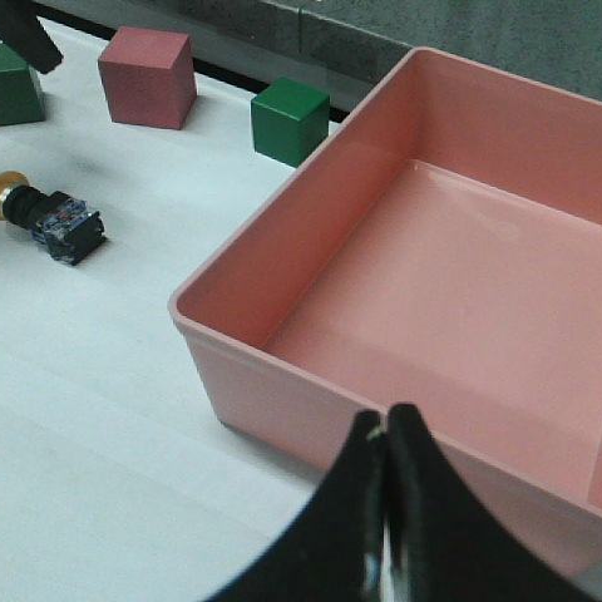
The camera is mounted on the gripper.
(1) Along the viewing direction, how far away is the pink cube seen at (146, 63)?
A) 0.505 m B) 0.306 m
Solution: A) 0.505 m
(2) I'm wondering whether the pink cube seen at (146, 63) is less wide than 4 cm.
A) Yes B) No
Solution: B) No
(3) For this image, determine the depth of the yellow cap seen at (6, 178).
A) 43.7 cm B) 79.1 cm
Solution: A) 43.7 cm
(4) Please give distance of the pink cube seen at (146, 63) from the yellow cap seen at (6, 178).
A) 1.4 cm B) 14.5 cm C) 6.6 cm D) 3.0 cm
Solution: B) 14.5 cm
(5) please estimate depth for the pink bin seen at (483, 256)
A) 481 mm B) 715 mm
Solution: A) 481 mm
